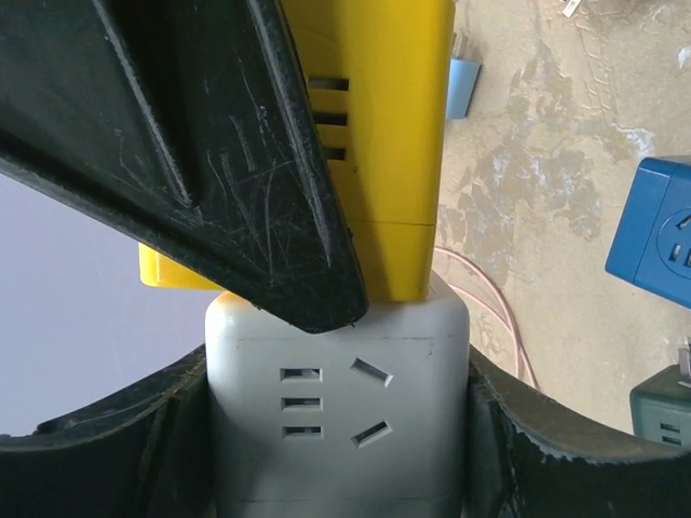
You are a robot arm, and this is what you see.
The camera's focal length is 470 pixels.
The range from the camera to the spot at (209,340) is 3.8 inches.
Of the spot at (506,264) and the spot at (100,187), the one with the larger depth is the spot at (506,264).
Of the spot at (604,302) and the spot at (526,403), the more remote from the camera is the spot at (604,302).
